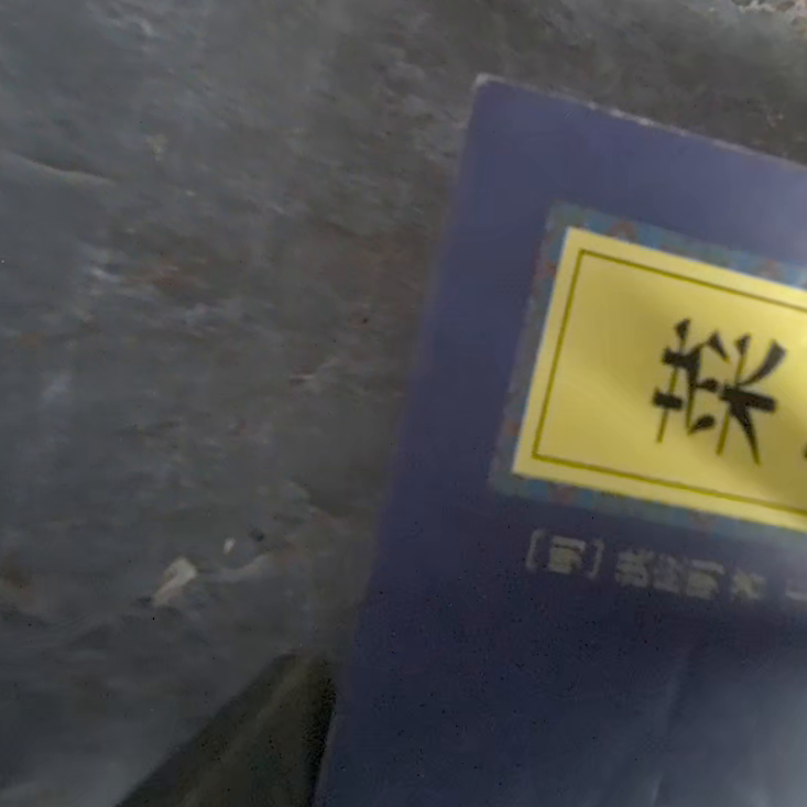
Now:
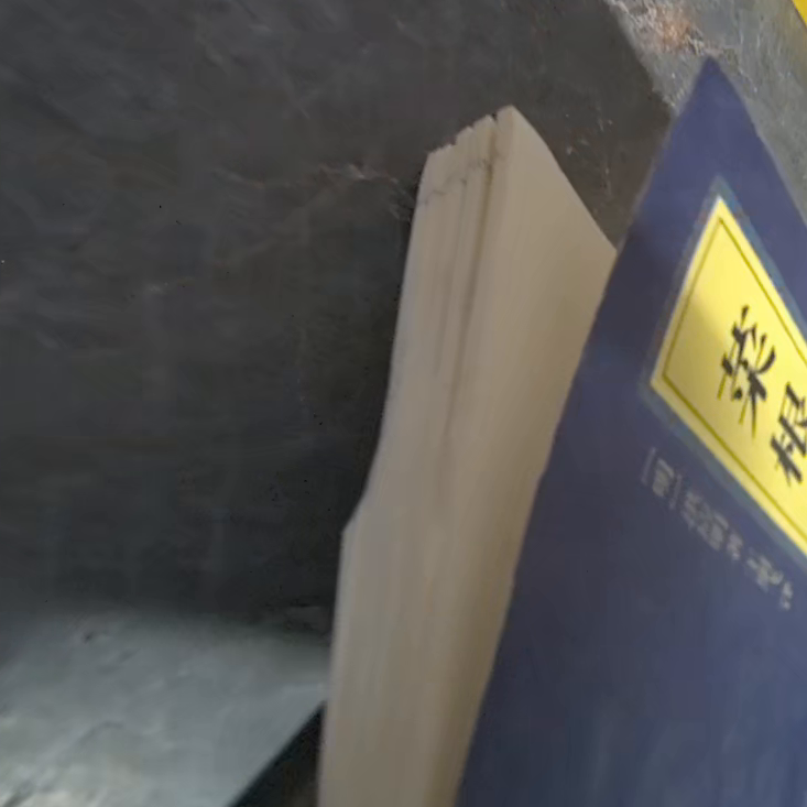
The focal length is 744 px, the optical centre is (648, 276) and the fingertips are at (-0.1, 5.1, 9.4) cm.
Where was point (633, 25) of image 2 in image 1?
[783, 21]
